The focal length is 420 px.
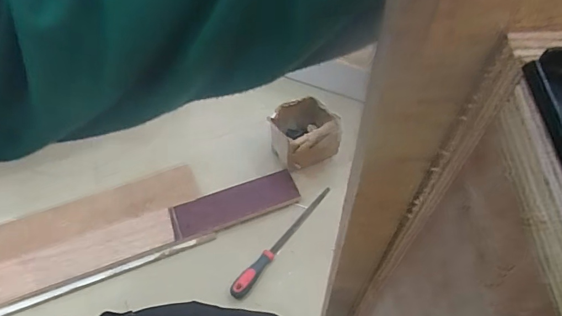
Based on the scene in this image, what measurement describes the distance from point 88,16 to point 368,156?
0.432 ft

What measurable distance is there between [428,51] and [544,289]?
77 mm

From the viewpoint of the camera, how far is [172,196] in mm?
897

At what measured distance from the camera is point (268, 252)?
80.8 cm

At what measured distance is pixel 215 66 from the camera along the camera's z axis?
0.598ft

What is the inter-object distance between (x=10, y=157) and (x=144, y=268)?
0.655 metres

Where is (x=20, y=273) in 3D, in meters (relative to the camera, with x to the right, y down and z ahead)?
(-0.490, 0.217, 0.786)

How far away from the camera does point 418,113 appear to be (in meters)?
0.163

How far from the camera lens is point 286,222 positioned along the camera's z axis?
0.860 m

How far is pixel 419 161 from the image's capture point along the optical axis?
191 mm

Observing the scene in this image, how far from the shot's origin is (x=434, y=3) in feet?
0.389

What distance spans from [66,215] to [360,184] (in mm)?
830

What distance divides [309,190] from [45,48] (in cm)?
76.3

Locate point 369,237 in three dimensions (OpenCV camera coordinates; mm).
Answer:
(60, 54, 280)

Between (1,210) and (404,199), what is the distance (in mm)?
991

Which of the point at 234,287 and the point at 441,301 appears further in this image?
the point at 234,287

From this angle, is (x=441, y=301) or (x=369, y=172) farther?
(x=369, y=172)

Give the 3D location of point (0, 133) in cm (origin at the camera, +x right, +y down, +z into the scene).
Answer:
(-12.8, -1.1, 19.2)

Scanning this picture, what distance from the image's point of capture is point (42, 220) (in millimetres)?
870

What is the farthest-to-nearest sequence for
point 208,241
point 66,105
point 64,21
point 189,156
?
point 189,156, point 208,241, point 66,105, point 64,21

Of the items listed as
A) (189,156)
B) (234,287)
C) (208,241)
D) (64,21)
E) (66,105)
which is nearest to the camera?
(64,21)

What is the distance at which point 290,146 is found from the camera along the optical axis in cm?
86.7

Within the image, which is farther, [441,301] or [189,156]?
[189,156]
